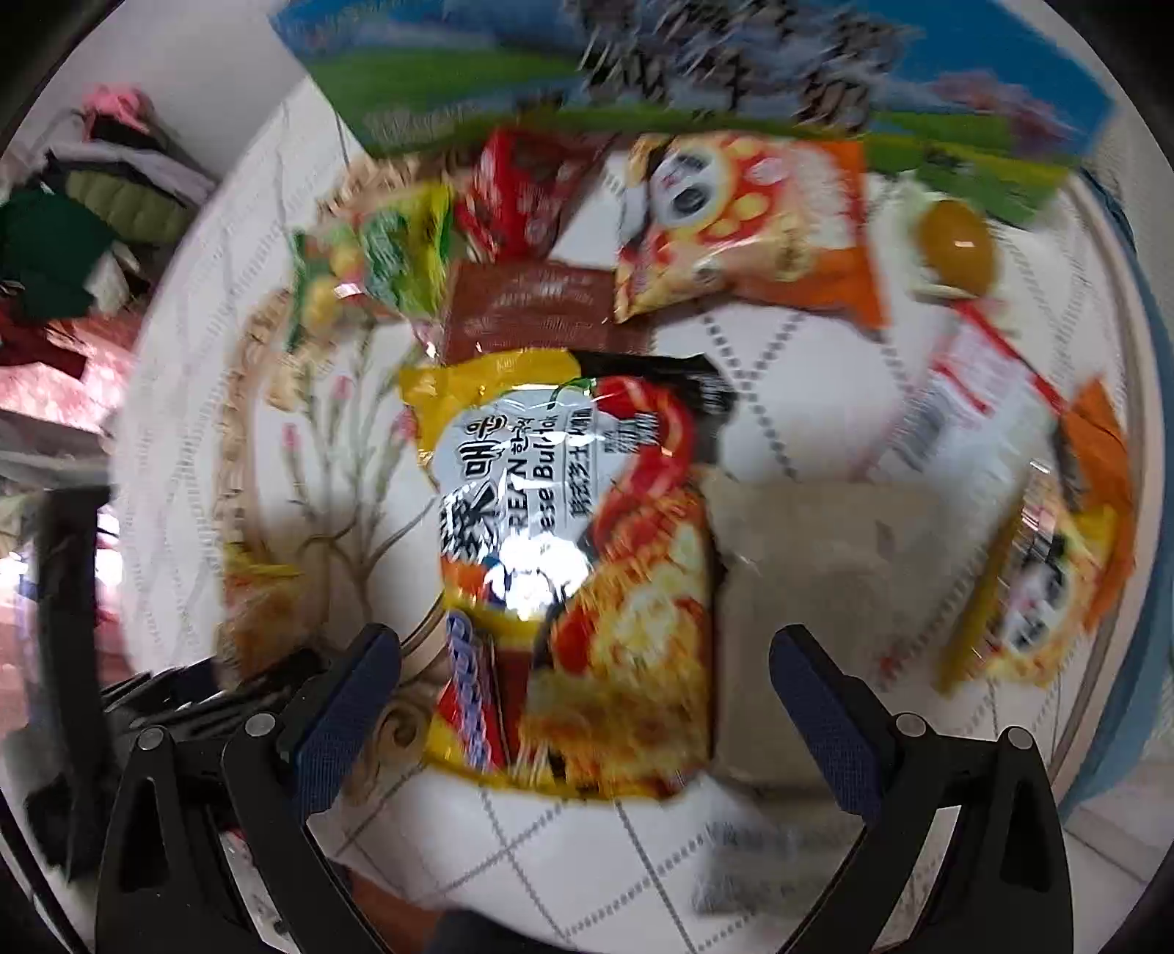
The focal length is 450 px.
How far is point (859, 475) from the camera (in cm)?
12.2
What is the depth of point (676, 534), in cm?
13.5
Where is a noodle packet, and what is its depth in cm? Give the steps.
Pixel: (577, 548)
Endpoints: (442, 566), (712, 580)
Apparent size = √((712 - 442)² + (580 - 566)²) = 270 px
Real size ≈ 8.7 cm
Distance from the camera = focal length × real size / apparent size = 450 × 8.7 / 270 = 14.5 cm
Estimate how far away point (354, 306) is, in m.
0.164
